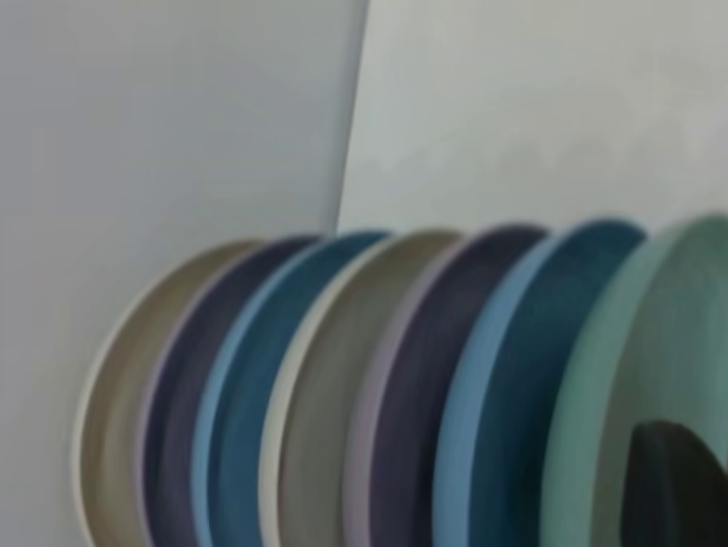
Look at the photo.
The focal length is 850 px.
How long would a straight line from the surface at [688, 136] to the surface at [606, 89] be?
55 mm
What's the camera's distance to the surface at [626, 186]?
433 mm
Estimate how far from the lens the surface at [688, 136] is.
416 mm
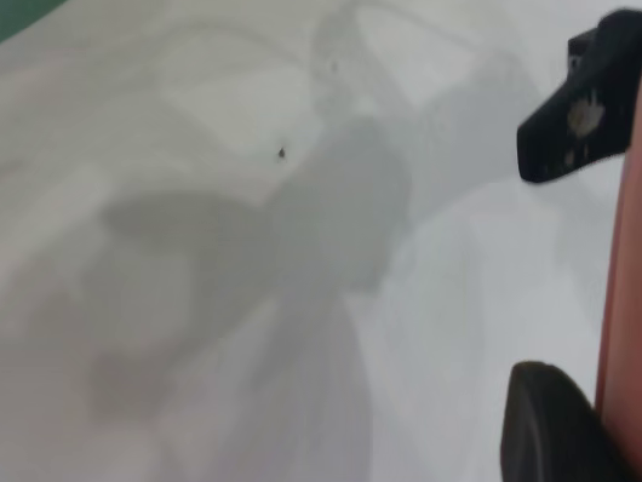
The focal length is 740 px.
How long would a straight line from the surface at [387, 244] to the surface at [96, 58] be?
120 mm
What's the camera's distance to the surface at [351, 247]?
269 mm
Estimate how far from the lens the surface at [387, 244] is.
277 mm
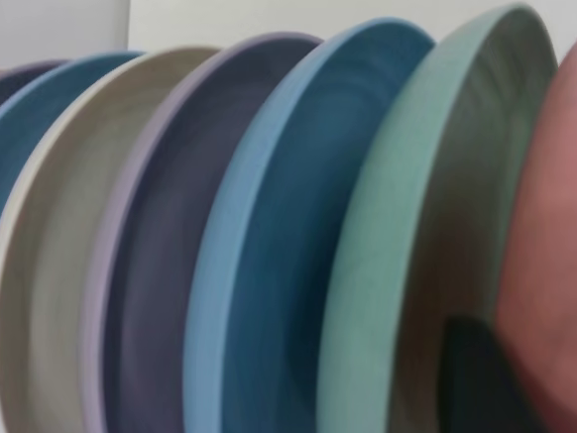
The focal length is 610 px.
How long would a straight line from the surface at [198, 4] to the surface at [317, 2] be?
111 mm
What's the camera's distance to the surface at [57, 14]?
516 mm
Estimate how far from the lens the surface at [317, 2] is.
367 mm
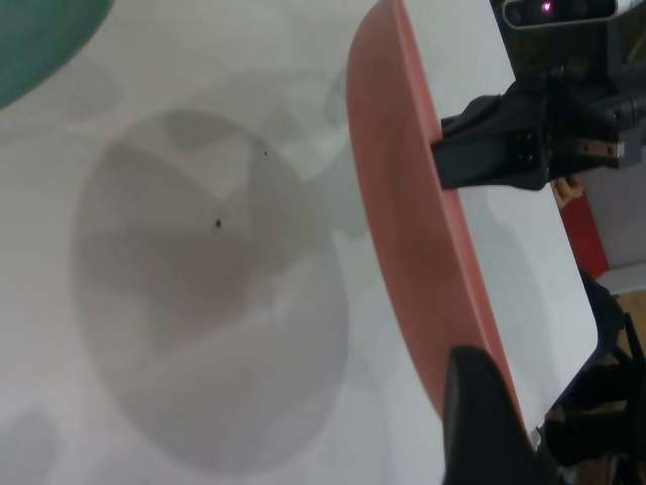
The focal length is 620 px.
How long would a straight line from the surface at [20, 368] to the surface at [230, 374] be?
78 mm
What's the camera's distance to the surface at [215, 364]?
252 mm
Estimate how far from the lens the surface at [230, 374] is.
255 mm
